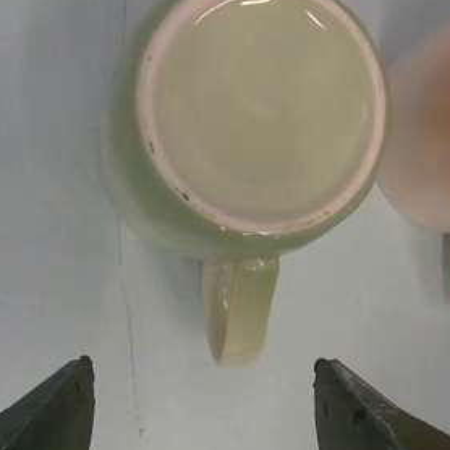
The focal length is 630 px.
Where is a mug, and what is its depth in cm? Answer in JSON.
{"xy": [248, 114], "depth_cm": 17.2}
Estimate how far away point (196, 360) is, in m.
0.26
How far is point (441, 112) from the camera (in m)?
0.22
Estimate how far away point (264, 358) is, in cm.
26.8
